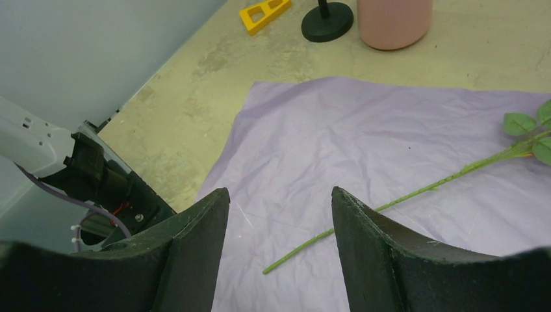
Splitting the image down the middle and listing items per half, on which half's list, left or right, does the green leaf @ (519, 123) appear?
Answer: Right.
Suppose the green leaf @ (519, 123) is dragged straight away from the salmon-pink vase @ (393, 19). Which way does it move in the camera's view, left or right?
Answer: Right.
